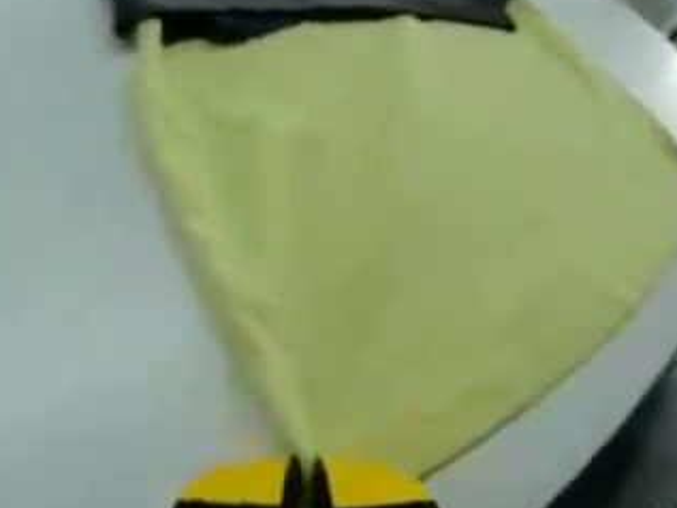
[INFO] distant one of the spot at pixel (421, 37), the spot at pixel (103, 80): spot at pixel (421, 37)
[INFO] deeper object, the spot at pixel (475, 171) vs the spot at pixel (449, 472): spot at pixel (475, 171)
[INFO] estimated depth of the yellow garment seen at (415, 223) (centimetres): 17
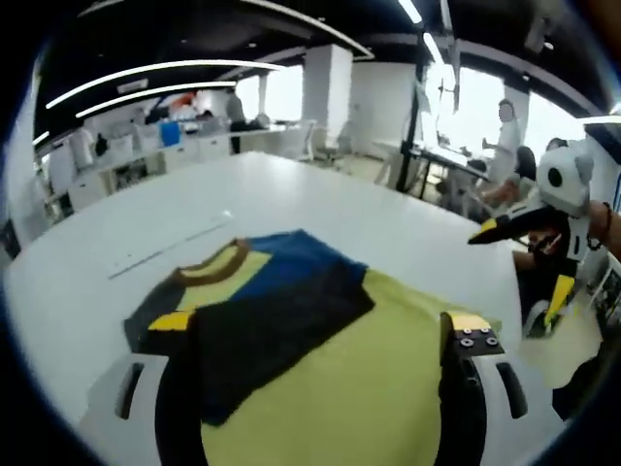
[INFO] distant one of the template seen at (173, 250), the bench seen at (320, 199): bench
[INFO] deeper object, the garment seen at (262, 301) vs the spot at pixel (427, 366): garment seen at (262, 301)
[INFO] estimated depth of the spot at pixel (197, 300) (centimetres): 22
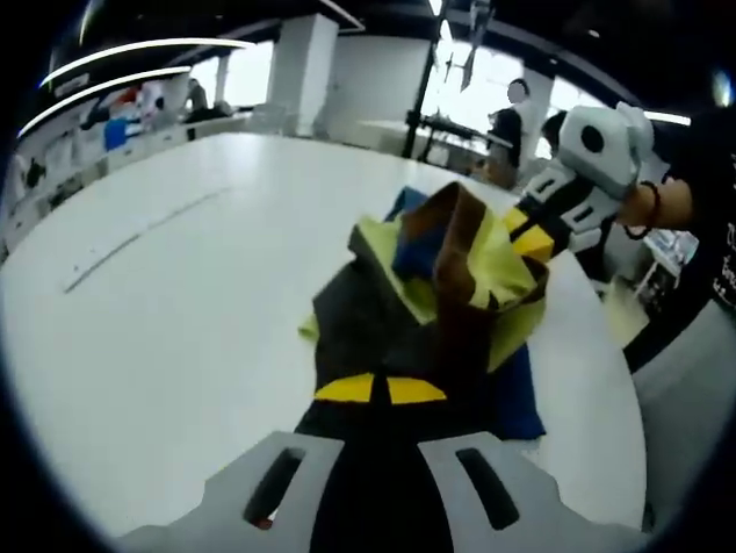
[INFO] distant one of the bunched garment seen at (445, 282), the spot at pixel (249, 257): spot at pixel (249, 257)
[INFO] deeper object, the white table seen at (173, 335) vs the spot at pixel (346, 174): spot at pixel (346, 174)
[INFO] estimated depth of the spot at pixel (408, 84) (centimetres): 320
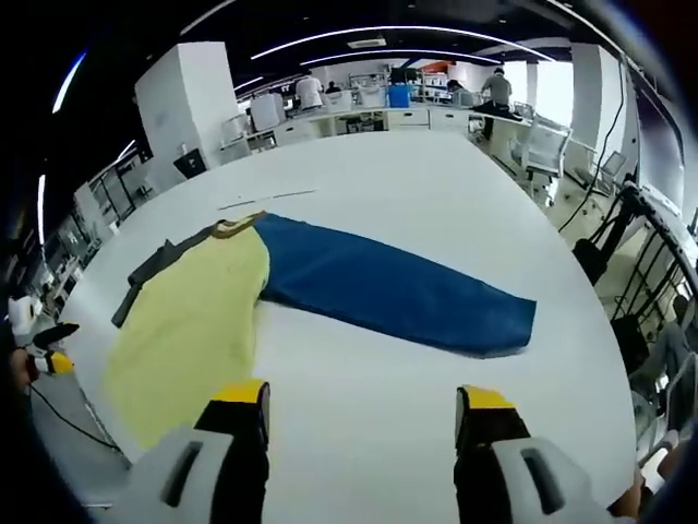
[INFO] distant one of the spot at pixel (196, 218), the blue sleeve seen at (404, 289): spot at pixel (196, 218)
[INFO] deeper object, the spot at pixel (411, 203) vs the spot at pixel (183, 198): spot at pixel (183, 198)
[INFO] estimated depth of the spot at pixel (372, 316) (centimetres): 22
